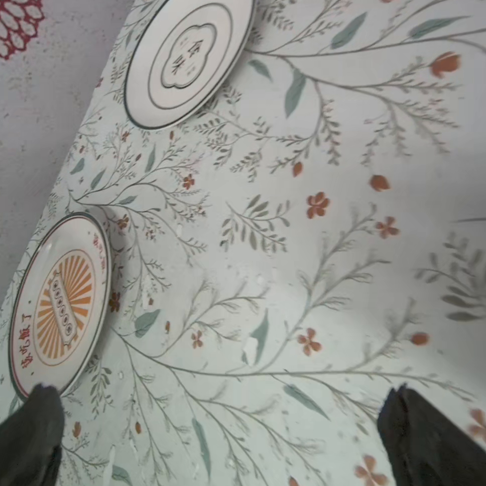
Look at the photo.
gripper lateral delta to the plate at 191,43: Left 4 cm.
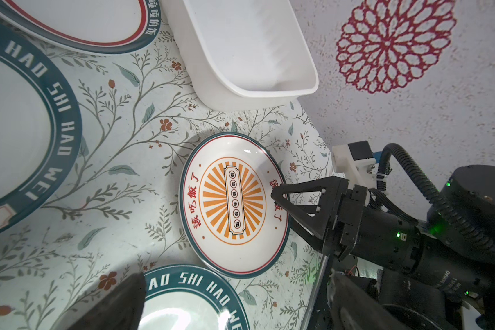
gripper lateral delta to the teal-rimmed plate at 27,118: Left 18 cm.
